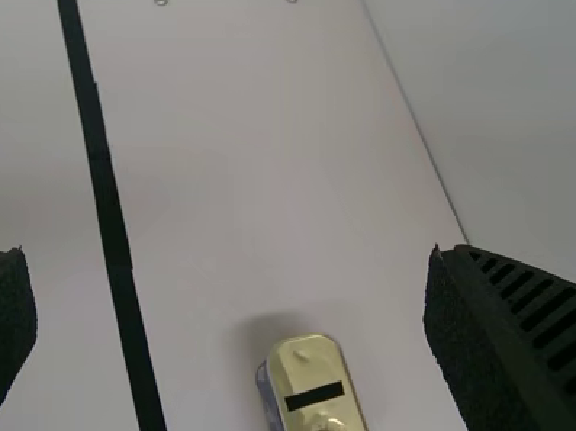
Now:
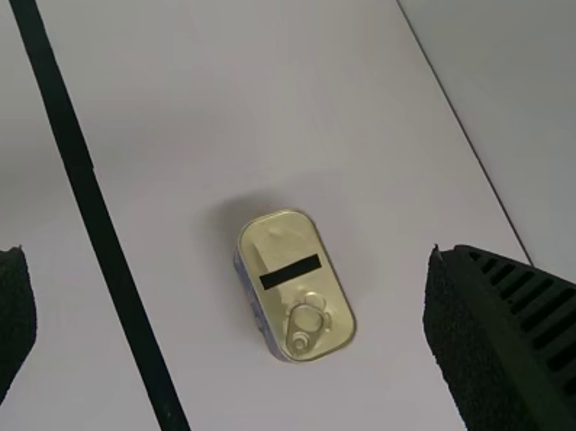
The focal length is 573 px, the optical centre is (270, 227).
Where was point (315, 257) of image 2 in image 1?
[339, 384]
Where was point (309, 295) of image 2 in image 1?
[331, 421]
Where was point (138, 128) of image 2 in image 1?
[180, 237]
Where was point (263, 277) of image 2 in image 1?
[288, 399]
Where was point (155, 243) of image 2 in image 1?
[183, 350]
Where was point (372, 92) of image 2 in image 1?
[398, 229]
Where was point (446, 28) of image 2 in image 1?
[471, 179]
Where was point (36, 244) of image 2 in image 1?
[68, 338]
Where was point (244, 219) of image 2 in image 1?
[274, 339]
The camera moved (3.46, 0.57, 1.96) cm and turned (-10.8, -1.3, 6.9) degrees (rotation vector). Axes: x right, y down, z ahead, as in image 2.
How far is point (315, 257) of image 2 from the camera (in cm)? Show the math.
Match in image 1: (339, 384)
Lens distortion: small
With the camera's turn undone = (339, 384) rotated by (10.8, 1.3, -6.9) degrees = (361, 263)
Parallax in x = 361 - 315 = 46 px
Pixels from centre = 361 - 270 = 91 px
Depth = (focal length * move right - pixels from centre * move ahead) / parallax = (573 * 3.46 - 91 * 1.96) / 46 = (1982.58 - 178.36) / 46 = 1804.22 / 46 = 39.2 cm
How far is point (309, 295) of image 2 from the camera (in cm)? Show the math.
Match in image 1: (331, 421)
Lens distortion: small
With the camera's turn undone = (331, 421) rotated by (10.8, 1.3, -6.9) degrees = (357, 298)
Parallax in x = 357 - 309 = 48 px
Pixels from centre = 357 - 270 = 87 px
Depth = (focal length * move right - pixels from centre * move ahead) / parallax = (573 * 3.46 - 87 * 1.96) / 48 = (1982.58 - 170.52) / 48 = 1812.06 / 48 = 37.8 cm
